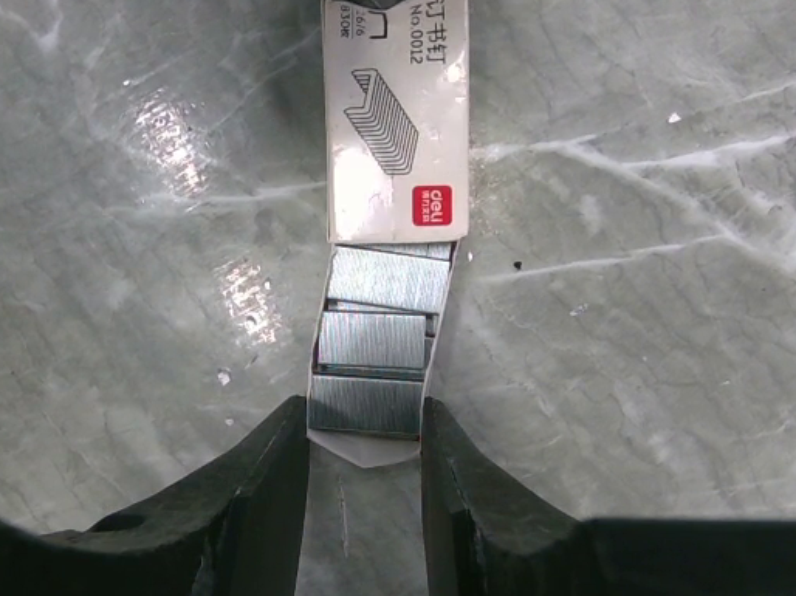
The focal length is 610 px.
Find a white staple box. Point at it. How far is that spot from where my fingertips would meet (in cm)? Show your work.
Where the fingertips would meet: pixel (364, 414), depth: about 14.9 cm
White staple box: pixel (395, 118), depth: about 13.8 cm
Ahead = object depth - fingertip depth = 13.8 - 14.9 = -1.1 cm
Right of the fingertips: about 0.8 cm
Down from the fingertips: about -6.8 cm
Straight-line distance = sqrt(ahead^2 + right^2 + down^2) = sqrt((-1.1)^2 + 0.8^2 + (-6.8)^2) = 6.9 cm
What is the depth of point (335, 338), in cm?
14.9
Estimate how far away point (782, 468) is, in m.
0.149
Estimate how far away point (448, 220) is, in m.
0.141
